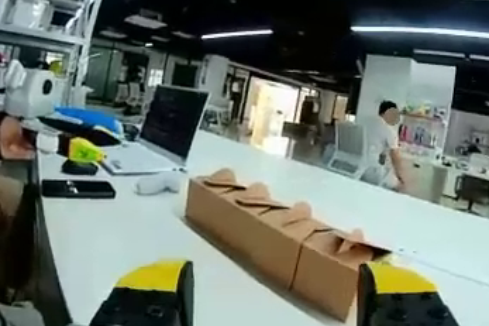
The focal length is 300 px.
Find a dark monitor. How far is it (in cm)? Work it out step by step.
Pixel: (175, 112)
Endpoints: (162, 149), (184, 89)
Size in the image = √((184 − 162)² + (149 − 89)²) = 64 px
Physical size ≈ 21.8 cm
Distance from the camera = focal length × physical size ÷ size in the image = 300 × 21.8 ÷ 64 = 102.2 cm
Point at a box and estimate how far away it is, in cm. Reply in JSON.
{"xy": [309, 258], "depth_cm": 36.1}
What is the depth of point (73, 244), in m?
0.346
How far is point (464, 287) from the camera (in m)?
0.402
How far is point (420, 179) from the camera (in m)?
2.949
